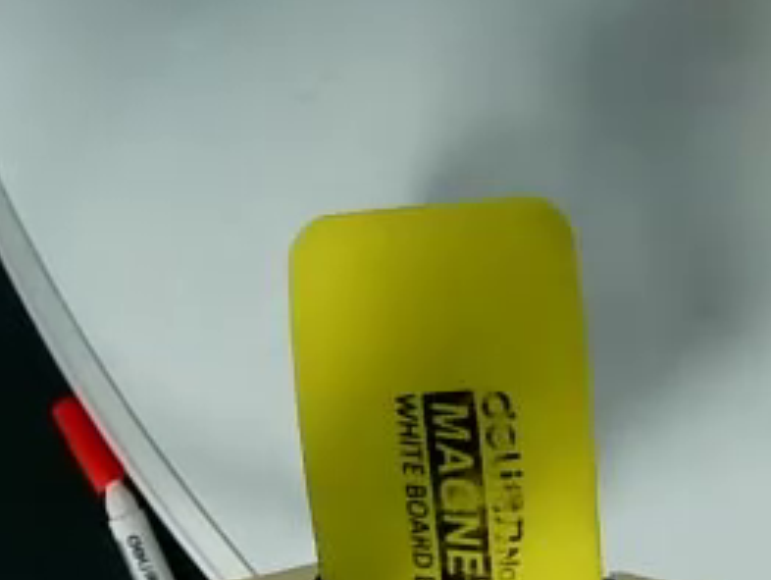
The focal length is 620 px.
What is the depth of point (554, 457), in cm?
9.8
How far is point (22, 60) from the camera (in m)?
0.20
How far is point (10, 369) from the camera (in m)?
0.20
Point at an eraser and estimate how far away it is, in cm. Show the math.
Location: (451, 472)
Edge pixels: (310, 513), (595, 488)
Apparent size = sqrt((595 - 310)**2 + (513 - 488)**2) = 286 px
True size ~ 4.7 cm
Depth = focal length * true size / apparent size = 620 * 4.7 / 286 = 10.2 cm
